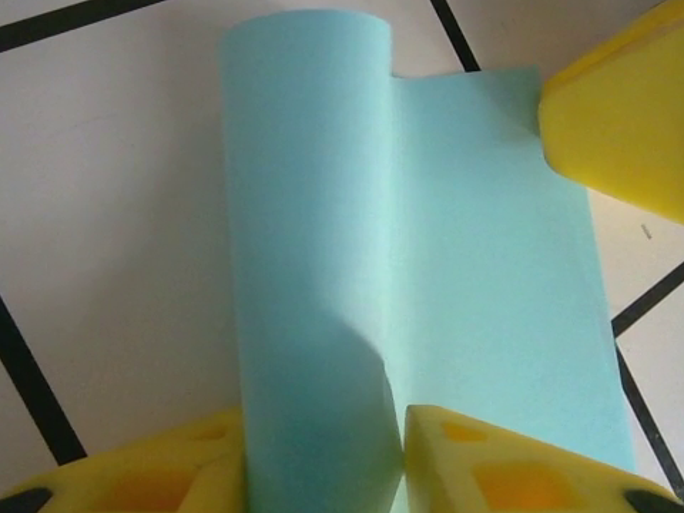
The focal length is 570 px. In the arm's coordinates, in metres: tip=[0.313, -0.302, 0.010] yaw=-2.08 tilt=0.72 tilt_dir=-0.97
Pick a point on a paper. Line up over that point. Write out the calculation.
Paper: pixel (418, 267)
Where the gripper would land: (333, 432)
Error right in the image ≈ 0.019 m
Error up in the image ≈ 0.029 m
Image right, in the arm's axes = (cos(yaw), sin(yaw)) = (cos(-2.08), sin(-2.08)) = (-0.487, -0.873)
Image up, in the arm's axes = (-sin(yaw), cos(yaw)) = (0.873, -0.487)
Move = error right × image right + error up × image up = 0.019 × (-0.487, -0.873) + 0.029 × (0.873, -0.487) = (0.016, -0.031) m
Target = tip + move = (0.313, -0.302) + (0.016, -0.031) = (0.329, -0.333) m
Length of the move = √(0.016² + (-0.031)²) = 0.035 m
Lined up before the move (within 0.02 m)? 0.035 ≥ 0.02, so no
